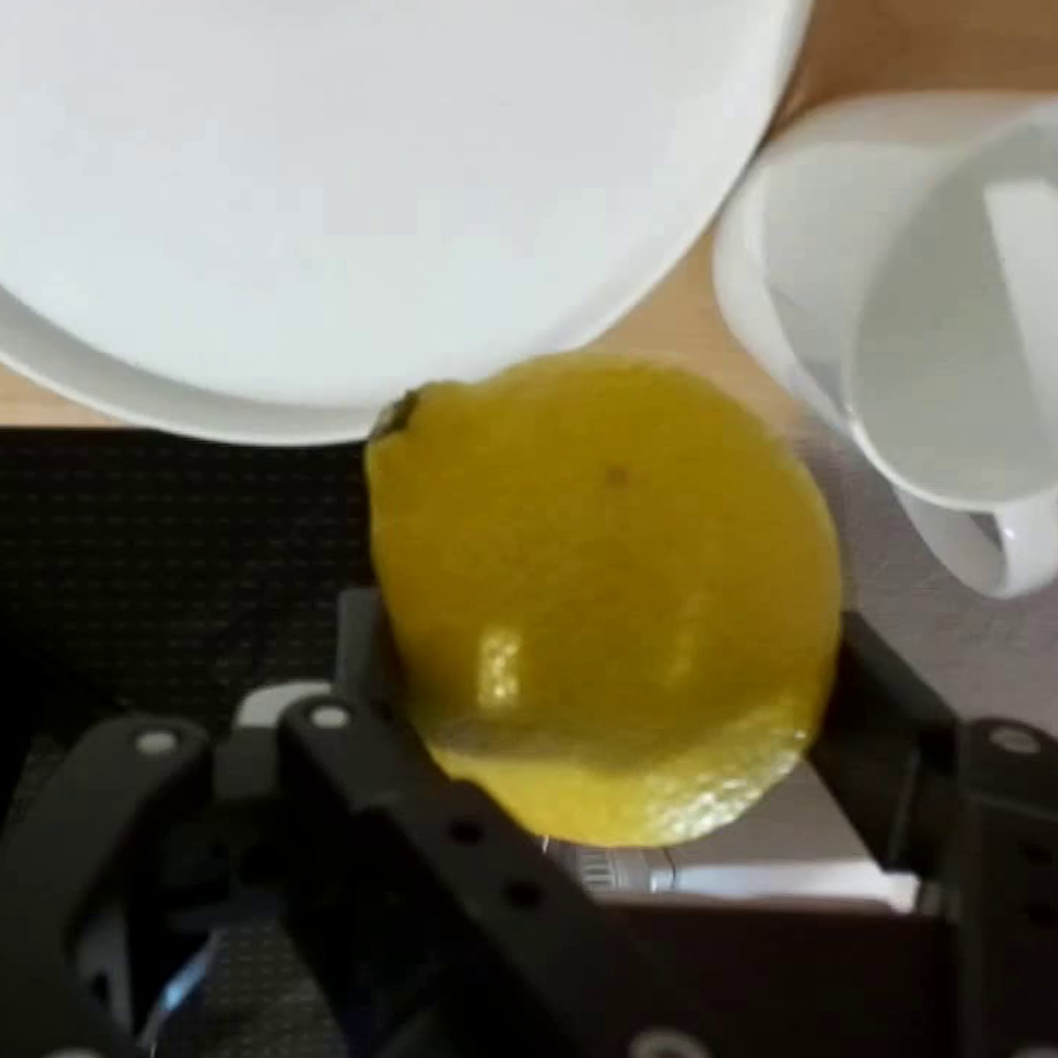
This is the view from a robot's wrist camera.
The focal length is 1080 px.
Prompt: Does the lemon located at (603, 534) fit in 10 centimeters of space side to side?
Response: Yep

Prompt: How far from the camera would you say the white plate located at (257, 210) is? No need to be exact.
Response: Maybe 28 centimeters.

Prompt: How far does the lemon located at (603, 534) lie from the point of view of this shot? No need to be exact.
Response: Roughly 14 centimeters.

